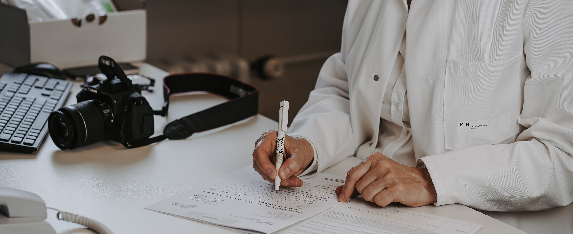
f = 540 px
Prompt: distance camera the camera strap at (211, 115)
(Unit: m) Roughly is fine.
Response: The depth is 1.00m.

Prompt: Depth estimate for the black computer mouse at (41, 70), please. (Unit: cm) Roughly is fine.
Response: That's 116cm.

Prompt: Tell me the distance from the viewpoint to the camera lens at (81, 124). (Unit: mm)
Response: The camera lens at (81, 124) sits about 855mm away.

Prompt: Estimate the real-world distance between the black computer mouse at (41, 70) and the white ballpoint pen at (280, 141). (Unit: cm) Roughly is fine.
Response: Best guess: 67cm.

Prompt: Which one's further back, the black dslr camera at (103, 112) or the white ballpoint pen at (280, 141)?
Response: The black dslr camera is the farther one.

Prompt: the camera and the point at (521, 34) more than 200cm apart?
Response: nope

